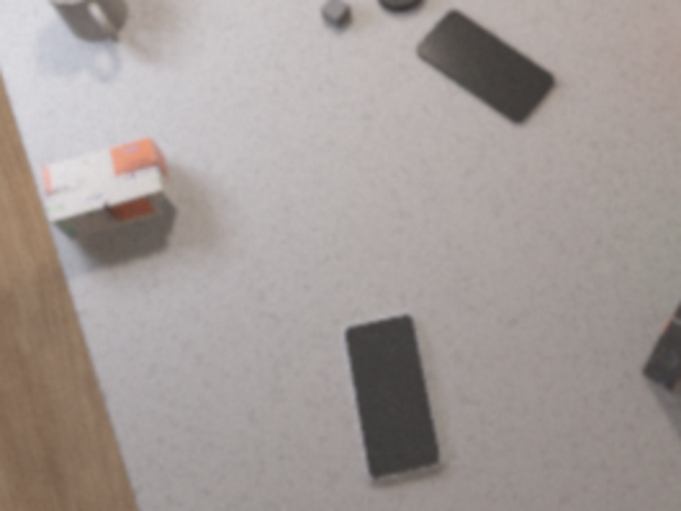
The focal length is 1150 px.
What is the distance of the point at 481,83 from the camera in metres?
1.27

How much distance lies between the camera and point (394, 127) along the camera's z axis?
4.185 ft

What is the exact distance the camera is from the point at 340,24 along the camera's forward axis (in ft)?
4.32

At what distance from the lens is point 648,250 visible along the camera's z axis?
119.4 cm

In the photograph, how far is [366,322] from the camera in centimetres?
120.5

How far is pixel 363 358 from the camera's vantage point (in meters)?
1.19

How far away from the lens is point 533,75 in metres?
1.26

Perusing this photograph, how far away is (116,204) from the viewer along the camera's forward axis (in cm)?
122.5
